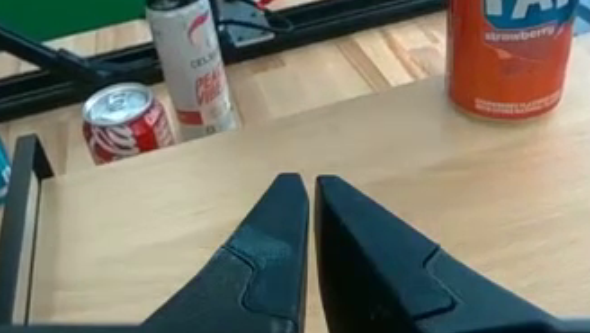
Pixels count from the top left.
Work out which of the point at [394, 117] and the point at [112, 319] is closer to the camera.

the point at [112, 319]

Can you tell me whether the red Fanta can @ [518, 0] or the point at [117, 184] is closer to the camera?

the red Fanta can @ [518, 0]

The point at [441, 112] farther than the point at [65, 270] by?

about 6 cm

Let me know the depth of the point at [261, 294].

about 7 cm

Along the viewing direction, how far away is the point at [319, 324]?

about 26 cm

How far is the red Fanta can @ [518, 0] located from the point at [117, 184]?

about 24 cm

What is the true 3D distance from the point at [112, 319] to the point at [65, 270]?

about 4 cm

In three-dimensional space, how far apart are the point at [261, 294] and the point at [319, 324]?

about 20 cm

